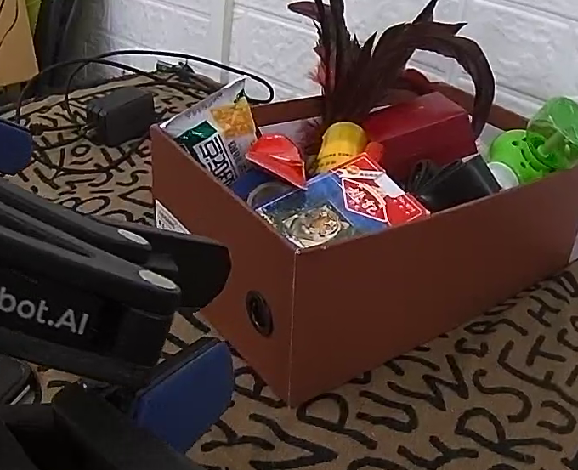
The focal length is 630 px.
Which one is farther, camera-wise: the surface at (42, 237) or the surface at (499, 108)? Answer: The surface at (499, 108).
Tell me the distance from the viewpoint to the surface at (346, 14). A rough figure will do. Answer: 0.63 meters.
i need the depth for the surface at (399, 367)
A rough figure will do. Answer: 0.39 meters.
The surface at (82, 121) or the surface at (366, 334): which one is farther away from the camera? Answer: The surface at (82, 121).
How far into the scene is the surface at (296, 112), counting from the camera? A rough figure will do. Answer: 0.50 meters.
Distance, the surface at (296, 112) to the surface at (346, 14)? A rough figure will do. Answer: 0.19 meters.
